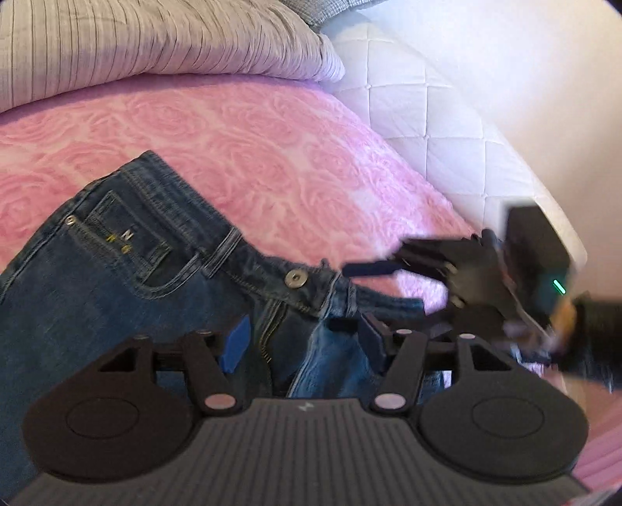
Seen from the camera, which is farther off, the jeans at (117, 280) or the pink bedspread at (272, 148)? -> the pink bedspread
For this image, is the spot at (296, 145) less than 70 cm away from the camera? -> yes
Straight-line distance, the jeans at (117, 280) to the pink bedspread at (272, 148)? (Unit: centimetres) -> 27.2 cm
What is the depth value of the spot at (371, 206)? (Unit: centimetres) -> 42.8 cm
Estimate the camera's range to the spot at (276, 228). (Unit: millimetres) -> 291 mm
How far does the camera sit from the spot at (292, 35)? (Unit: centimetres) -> 46.5 cm
